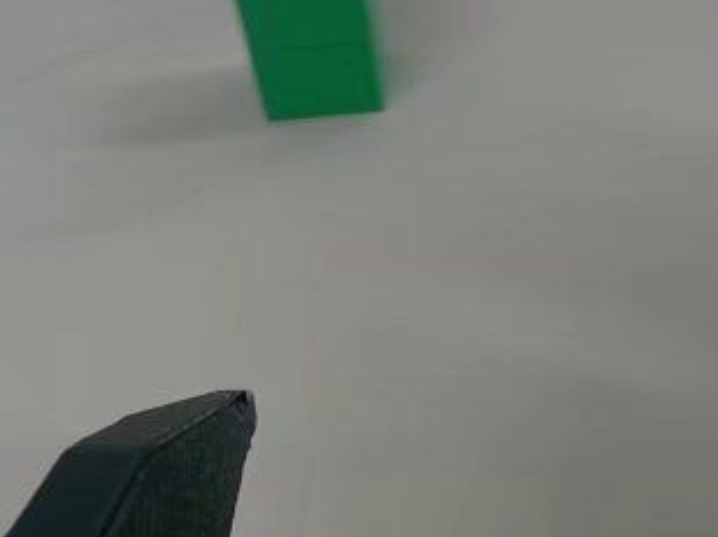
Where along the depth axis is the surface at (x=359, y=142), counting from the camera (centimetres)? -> 23.9
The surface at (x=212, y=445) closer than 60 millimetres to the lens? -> no
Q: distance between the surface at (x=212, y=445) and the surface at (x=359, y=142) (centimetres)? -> 15.7
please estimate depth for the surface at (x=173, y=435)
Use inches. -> 3.2
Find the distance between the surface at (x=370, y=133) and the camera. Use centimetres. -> 24.2
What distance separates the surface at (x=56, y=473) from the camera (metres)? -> 0.076
